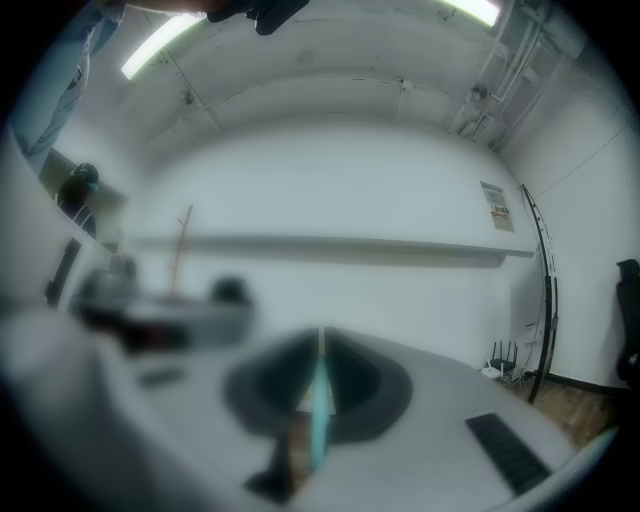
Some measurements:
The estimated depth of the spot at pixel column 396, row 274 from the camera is 751 millimeters.
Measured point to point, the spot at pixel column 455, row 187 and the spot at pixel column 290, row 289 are 1126 millimeters apart.
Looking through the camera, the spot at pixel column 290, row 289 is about 759 millimeters away.
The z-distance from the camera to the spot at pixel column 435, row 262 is 748 millimeters.
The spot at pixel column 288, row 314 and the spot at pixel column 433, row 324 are 836 millimeters apart.
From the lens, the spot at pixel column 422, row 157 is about 717 millimeters away.
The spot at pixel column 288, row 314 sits 748 millimeters from the camera.
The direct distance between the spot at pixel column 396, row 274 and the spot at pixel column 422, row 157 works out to 717 millimeters.
